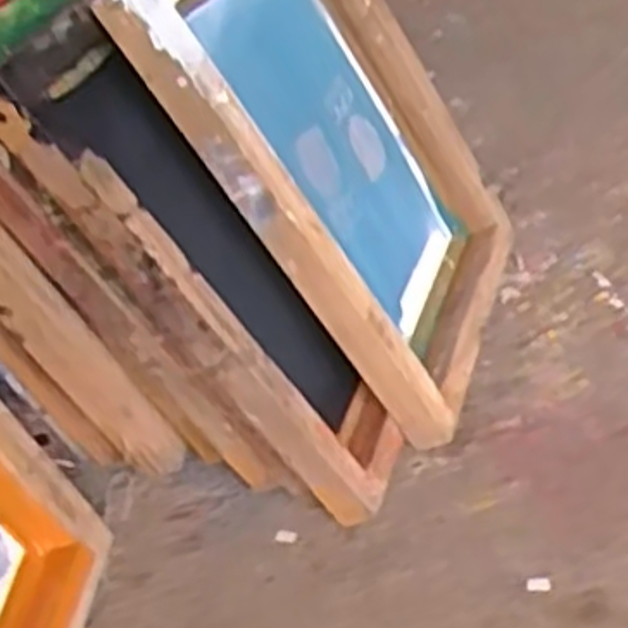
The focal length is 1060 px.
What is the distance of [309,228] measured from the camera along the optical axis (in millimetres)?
909

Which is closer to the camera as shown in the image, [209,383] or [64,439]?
[209,383]

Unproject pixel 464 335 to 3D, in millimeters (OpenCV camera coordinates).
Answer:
(152, 22, 1058)

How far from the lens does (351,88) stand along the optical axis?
108.6 cm

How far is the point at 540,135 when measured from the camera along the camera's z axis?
1440 millimetres

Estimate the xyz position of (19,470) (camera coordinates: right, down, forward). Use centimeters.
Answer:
(-23.1, 12.5, 86.8)

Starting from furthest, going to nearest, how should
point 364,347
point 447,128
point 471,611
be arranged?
point 447,128
point 364,347
point 471,611

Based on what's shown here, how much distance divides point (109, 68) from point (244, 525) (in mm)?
392

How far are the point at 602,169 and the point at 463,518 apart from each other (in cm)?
61.5

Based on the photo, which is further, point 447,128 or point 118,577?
point 447,128

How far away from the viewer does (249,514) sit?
3.097ft

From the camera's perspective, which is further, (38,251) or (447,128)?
(447,128)

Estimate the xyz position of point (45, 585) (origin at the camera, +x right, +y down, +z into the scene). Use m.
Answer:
(-0.212, 0.217, 0.861)

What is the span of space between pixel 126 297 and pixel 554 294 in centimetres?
51.5

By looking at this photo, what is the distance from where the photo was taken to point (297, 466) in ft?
2.967

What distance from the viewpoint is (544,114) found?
1.475 metres

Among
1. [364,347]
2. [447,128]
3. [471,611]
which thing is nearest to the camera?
[471,611]

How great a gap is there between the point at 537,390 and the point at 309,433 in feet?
0.922

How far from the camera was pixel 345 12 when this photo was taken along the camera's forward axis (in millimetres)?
1102

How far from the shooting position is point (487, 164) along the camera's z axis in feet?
4.469

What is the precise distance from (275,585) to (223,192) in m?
0.330

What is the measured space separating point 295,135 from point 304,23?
0.384ft

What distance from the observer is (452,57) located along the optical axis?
1603 mm
